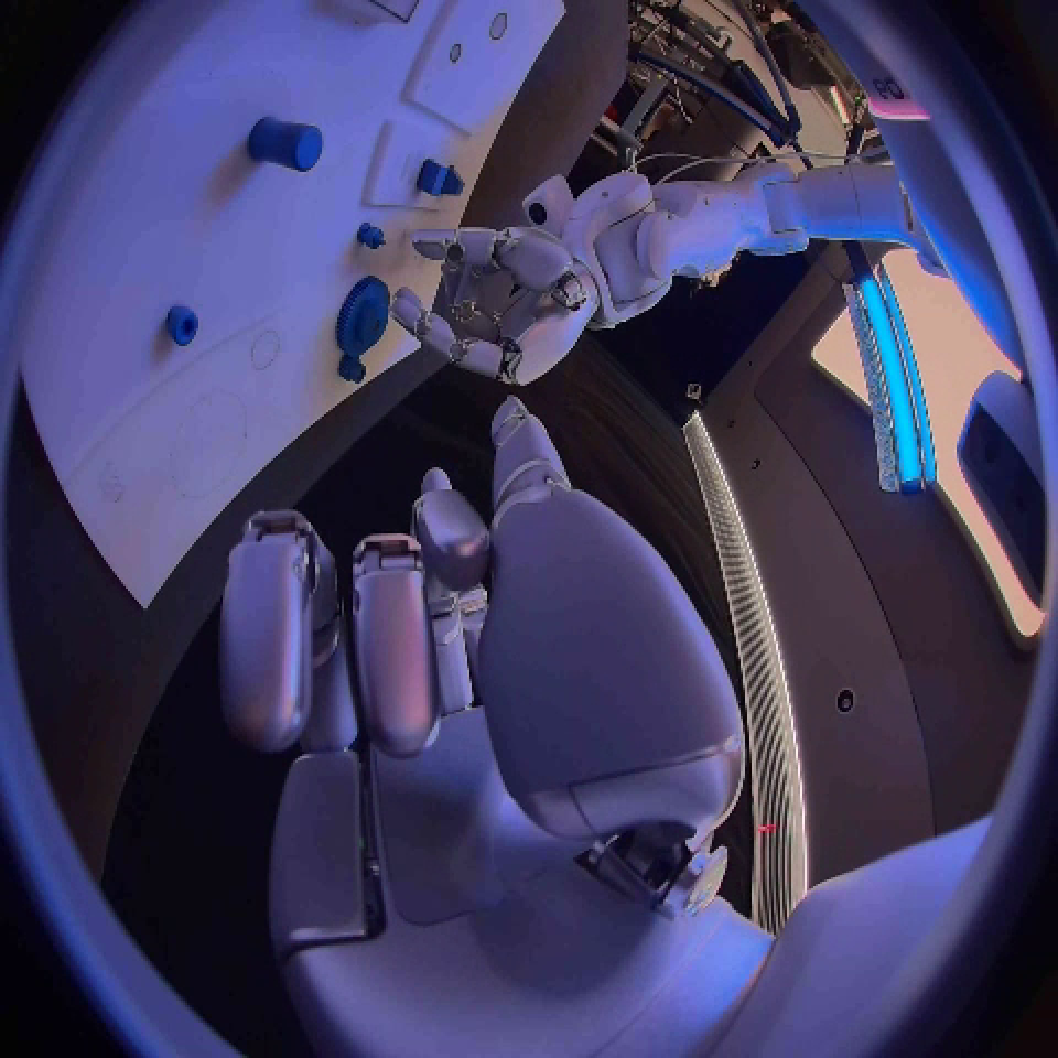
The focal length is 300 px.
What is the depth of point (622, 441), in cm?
163.5
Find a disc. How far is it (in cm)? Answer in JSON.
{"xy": [358, 320], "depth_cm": 20.5}
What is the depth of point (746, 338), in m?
2.207
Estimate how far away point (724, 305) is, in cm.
206.7
